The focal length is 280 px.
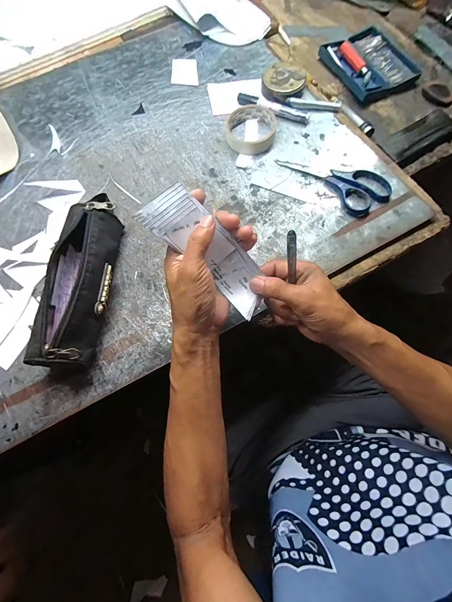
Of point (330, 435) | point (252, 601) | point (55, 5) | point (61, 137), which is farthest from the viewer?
point (55, 5)

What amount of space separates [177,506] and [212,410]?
10.1 centimetres

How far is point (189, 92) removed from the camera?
0.52 m

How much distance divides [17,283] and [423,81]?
79.4 centimetres

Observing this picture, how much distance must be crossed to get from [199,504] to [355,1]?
0.99 metres

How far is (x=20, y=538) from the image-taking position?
1059 millimetres

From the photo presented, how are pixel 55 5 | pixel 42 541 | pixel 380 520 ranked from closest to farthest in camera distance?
pixel 380 520, pixel 55 5, pixel 42 541

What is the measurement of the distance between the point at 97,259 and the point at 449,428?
1.559 ft

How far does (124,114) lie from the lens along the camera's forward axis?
507mm

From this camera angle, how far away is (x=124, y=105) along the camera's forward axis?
51.3 cm

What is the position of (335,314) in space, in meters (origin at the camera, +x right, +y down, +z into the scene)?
(0.117, 0.014, 0.300)

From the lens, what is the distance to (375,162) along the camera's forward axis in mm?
447

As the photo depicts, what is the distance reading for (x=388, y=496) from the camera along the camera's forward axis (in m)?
0.27

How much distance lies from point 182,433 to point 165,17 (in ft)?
2.60

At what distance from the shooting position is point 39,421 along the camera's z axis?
349 mm

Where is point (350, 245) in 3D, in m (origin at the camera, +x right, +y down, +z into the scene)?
(0.177, -0.079, 0.399)

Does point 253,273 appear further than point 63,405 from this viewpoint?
No

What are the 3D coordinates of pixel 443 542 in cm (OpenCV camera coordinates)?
(16.2, 18.0, 20.9)

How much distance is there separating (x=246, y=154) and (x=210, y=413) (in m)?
0.41

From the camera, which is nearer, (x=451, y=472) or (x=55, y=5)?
(x=451, y=472)

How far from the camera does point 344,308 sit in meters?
0.31

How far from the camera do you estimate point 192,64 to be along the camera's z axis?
539 millimetres

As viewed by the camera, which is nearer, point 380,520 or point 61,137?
point 380,520
